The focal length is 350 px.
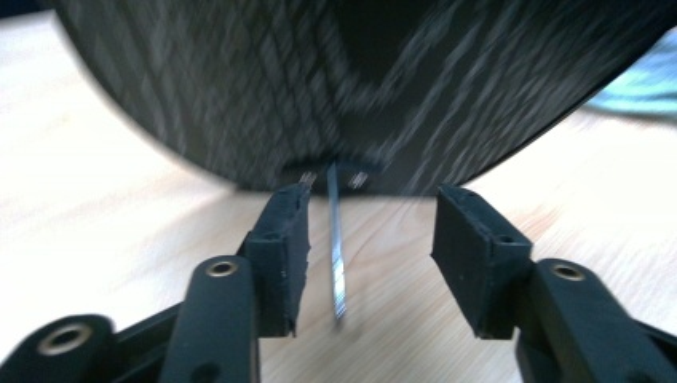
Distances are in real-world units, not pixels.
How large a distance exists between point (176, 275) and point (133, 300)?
19 millimetres

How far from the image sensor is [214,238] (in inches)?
6.55

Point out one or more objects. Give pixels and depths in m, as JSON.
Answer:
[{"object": "thin metal stem", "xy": [336, 256], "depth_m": 0.156}]

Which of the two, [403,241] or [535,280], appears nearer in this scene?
[535,280]

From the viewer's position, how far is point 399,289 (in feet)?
0.472

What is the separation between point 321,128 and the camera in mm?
136

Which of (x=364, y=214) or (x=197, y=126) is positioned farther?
(x=364, y=214)

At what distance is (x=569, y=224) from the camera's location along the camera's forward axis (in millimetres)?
169

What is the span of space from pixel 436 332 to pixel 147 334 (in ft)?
0.344

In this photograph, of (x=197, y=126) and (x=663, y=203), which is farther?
(x=663, y=203)

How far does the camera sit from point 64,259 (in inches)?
6.20

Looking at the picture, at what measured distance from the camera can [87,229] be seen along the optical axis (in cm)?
17.0

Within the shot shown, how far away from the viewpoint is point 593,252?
6.18 inches

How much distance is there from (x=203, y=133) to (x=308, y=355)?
3.71 inches

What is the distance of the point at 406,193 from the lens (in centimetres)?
17.8

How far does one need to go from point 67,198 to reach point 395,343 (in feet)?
0.600

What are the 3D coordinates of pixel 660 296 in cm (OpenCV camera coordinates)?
(13.4, 4.4, 14.3)

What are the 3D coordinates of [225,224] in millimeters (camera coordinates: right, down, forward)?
(-55, 16, 172)
